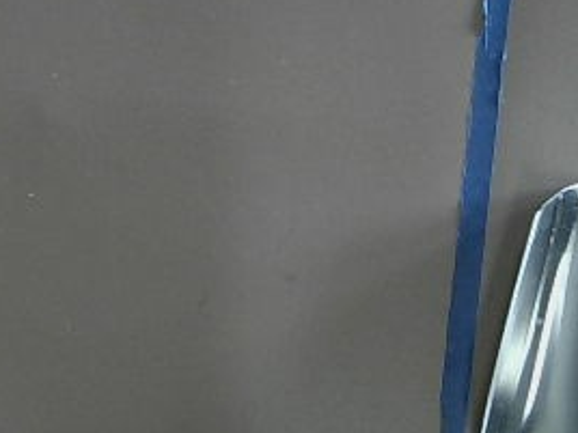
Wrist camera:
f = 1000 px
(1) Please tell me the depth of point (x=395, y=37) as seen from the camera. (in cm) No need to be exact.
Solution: It's roughly 35 centimeters from the lens.
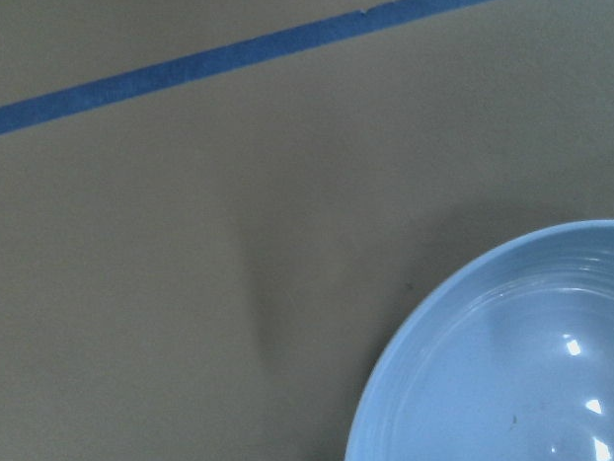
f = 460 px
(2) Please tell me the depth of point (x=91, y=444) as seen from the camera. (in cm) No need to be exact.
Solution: It's roughly 18 centimeters from the lens.
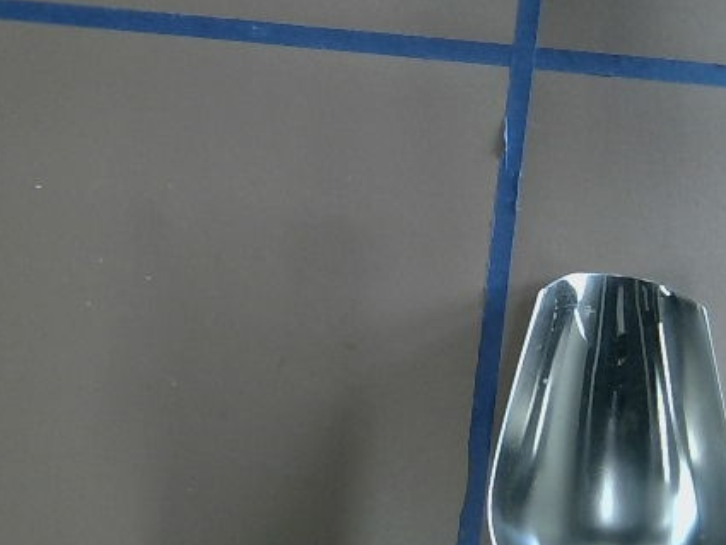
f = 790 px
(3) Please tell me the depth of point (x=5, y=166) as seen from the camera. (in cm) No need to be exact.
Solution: It's roughly 38 centimeters from the lens.
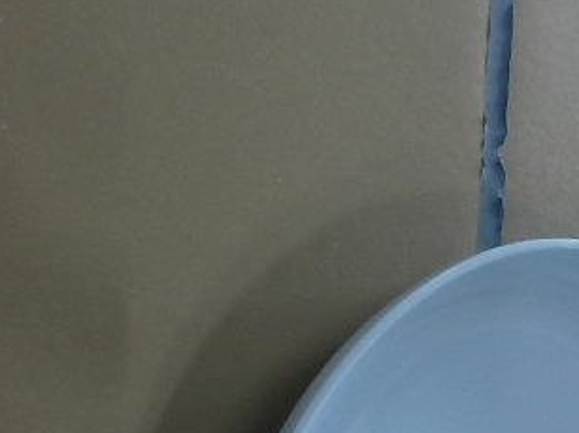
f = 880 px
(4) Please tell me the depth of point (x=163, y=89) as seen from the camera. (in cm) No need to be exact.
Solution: It's roughly 21 centimeters from the lens.
